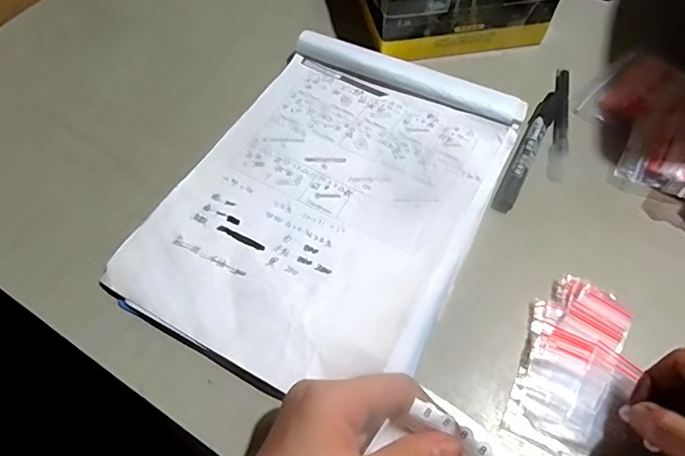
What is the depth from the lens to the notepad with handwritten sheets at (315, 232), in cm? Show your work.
Opposite edges: (404, 60), (258, 380)
Physical size across the line of sight ≈ 28.3 cm
Size in pixels = sqrt((404 - 258)^2 + (380 - 60)^2) = 352 px
Focal length ≈ 520 px
Distance = focal length * physical size / size in pixels = 520 * 28.3 / 352 = 41.8 cm
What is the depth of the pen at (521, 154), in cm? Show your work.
Opposite edges: (555, 92), (498, 211)
Physical size across the line of sight ≈ 11.4 cm
Size in pixels = sqrt((555 - 498)^2 + (211 - 92)^2) = 132 px
Distance = focal length * physical size / size in pixels = 520 * 11.4 / 132 = 44.9 cm
